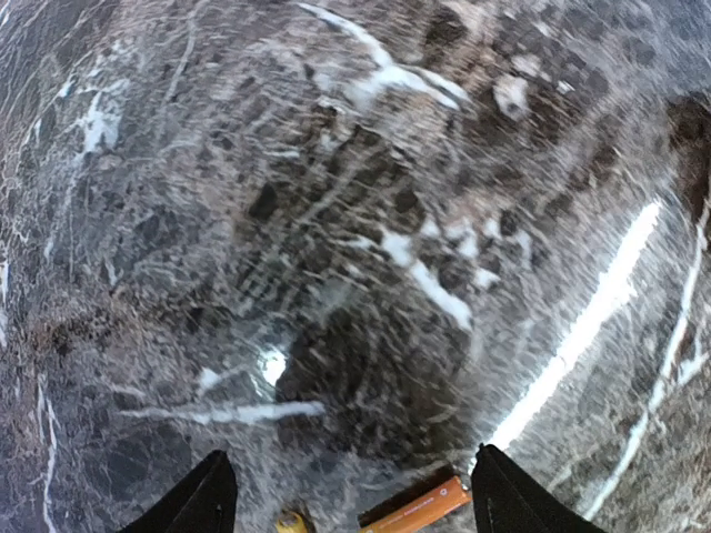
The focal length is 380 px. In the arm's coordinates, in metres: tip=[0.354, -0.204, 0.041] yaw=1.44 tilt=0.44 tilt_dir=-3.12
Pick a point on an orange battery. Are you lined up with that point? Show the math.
Orange battery: at (438, 502)
Going straight down, the gripper lands at: (360, 430)
Gap right in the picture ≈ 0.027 m
Gap up in the picture ≈ -0.027 m
Picture right, in the arm's axes = (cos(yaw), sin(yaw)) = (cos(1.44), sin(1.44)) = (0.130, 0.991)
Picture up, in the arm's axes = (-sin(yaw), cos(yaw)) = (-0.991, 0.130)
Move = gap right · picture right + gap up · picture up = 0.027 · (0.130, 0.991) + (-0.027) · (-0.991, 0.130) = (0.030, 0.023) m
Goal = tip + move = (0.354, -0.204) + (0.030, 0.023) = (0.384, -0.181) m
Distance to move = √(0.030² + 0.023²) = 0.038 m
Lined up (within 0.02 m)? 0.038 ≥ 0.02, so no
